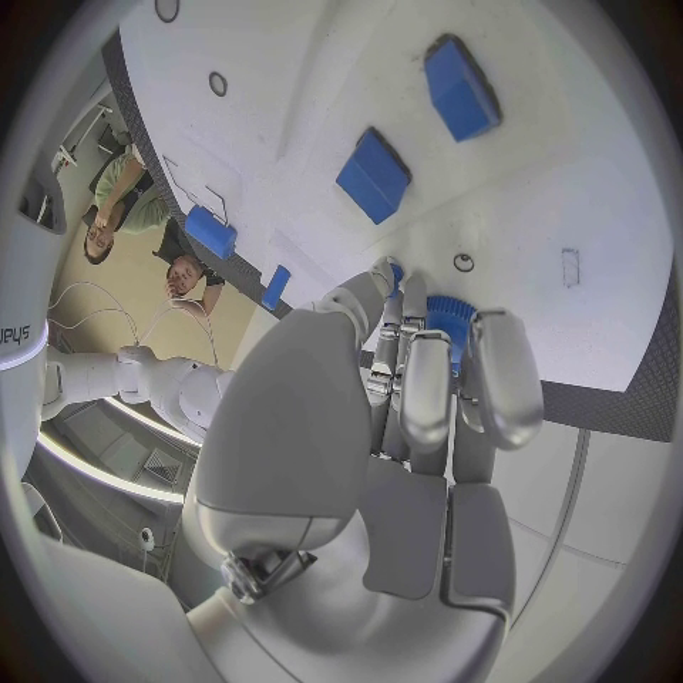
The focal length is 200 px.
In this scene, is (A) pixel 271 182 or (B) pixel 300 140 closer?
(B) pixel 300 140

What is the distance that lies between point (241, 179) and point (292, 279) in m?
0.102

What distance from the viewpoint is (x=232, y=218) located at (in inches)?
6.89

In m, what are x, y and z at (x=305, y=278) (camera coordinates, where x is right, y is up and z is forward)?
(-0.038, 0.051, 0.182)

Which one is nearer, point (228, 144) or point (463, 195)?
point (463, 195)

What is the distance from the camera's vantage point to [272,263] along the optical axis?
194mm

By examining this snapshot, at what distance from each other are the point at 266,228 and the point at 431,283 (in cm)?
14.8

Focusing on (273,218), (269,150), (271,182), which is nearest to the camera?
(269,150)

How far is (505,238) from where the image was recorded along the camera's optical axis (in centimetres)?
6.2

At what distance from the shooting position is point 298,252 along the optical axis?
0.543 ft

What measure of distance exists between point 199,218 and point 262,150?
0.143 meters

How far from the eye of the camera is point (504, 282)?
0.080 m

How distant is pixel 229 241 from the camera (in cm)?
19.1

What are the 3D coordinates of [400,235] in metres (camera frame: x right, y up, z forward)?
(0.030, 0.048, 0.098)

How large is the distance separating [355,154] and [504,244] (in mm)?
69

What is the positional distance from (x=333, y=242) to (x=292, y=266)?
59 millimetres

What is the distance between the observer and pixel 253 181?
0.111 meters

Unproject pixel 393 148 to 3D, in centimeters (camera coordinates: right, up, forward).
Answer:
(1.7, 5.5, 5.4)

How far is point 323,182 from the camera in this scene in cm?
8.7

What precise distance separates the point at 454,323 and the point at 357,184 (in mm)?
94

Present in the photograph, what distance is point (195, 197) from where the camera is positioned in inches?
5.20

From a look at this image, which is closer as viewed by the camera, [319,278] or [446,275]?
[446,275]

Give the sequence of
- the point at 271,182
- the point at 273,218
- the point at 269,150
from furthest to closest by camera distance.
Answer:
1. the point at 273,218
2. the point at 271,182
3. the point at 269,150
